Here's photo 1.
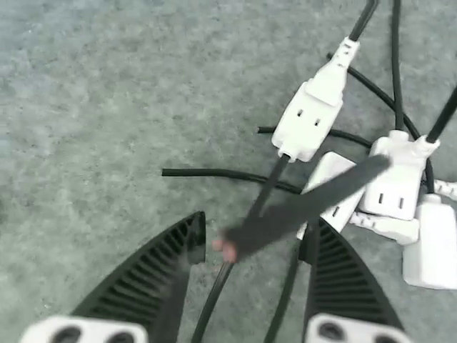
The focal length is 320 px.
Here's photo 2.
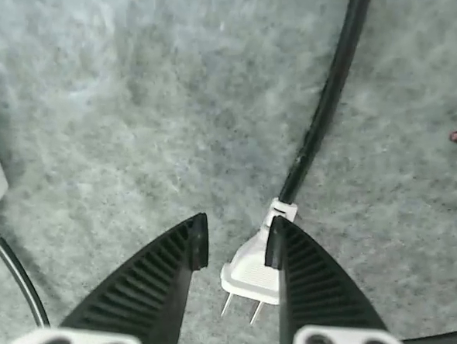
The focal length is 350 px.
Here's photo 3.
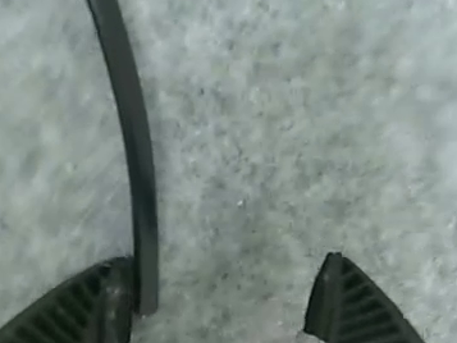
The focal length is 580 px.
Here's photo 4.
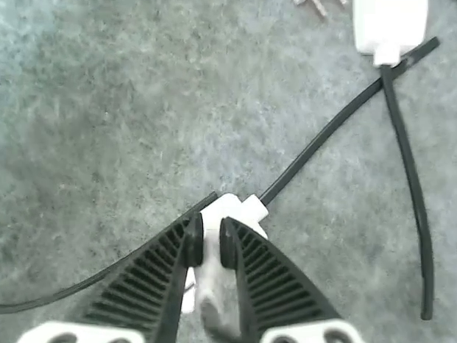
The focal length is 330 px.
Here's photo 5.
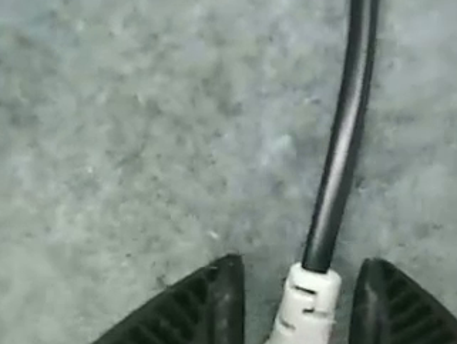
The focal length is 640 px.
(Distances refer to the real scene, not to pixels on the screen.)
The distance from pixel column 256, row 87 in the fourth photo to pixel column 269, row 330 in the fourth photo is 11.8cm.
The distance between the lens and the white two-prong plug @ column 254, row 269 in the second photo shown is 13.2cm.
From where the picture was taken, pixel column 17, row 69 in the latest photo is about 11.0cm away.
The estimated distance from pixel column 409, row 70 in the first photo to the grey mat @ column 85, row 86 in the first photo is 23.7cm.
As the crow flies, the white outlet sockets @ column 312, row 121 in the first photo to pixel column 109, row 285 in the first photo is 15.1cm.
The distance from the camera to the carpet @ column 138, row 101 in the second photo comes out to 11.4cm.
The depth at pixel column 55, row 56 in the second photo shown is 10.9cm.
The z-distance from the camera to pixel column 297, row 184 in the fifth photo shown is 11.6cm.
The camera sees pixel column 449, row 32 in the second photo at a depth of 10.0cm.
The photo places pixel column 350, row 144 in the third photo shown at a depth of 11.1cm.
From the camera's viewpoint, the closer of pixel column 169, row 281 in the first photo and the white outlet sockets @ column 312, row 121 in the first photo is pixel column 169, row 281 in the first photo.
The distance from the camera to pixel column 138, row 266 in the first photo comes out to 9.7cm.
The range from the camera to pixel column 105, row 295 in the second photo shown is 8.9cm.
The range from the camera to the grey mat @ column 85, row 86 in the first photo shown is 22.0cm.
